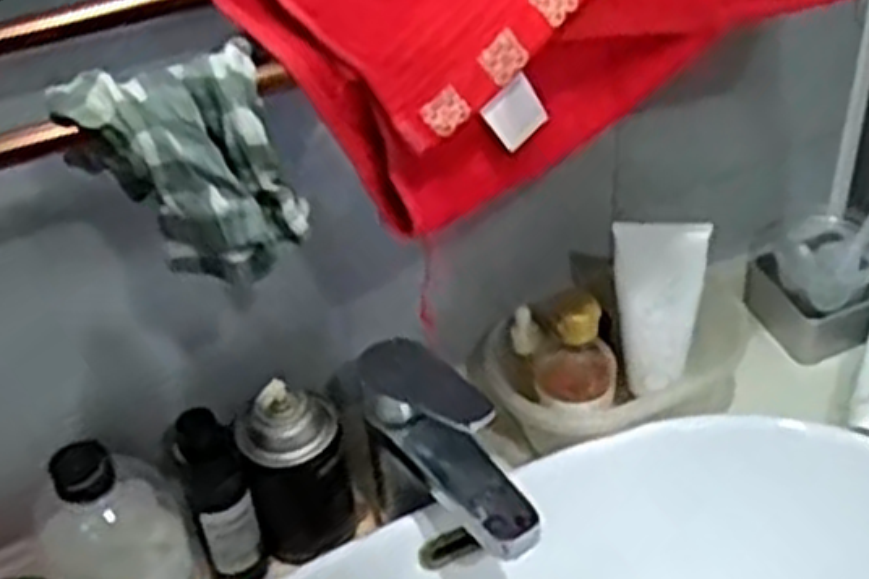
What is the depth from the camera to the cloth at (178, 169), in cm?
48.9
